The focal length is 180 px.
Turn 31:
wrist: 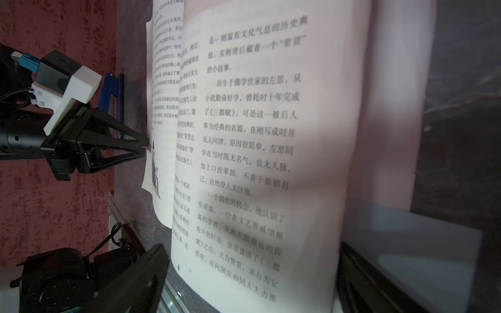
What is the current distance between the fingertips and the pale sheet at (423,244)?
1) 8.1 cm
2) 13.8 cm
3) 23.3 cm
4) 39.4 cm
1) 8.1 cm
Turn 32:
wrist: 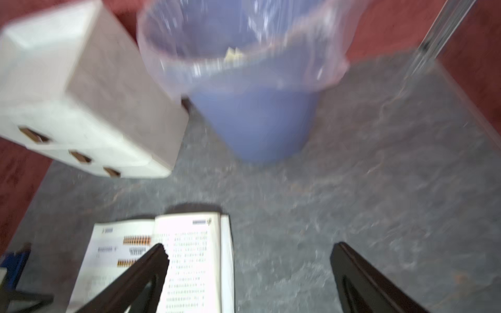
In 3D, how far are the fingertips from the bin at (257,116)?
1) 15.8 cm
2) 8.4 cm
1) 15.8 cm
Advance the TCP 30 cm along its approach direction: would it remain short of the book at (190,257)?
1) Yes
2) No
2) No
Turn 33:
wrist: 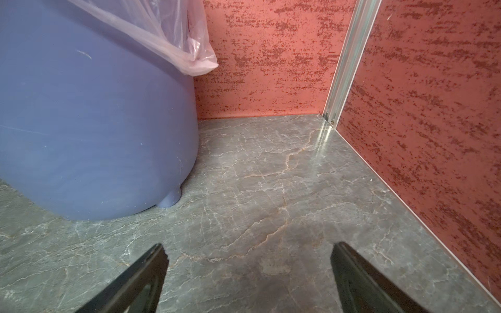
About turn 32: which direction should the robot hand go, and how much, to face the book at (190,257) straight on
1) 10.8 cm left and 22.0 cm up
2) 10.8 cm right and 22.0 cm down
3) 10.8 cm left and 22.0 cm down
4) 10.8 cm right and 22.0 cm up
3) 10.8 cm left and 22.0 cm down
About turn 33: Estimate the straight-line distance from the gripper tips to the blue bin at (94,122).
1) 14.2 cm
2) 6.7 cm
1) 14.2 cm
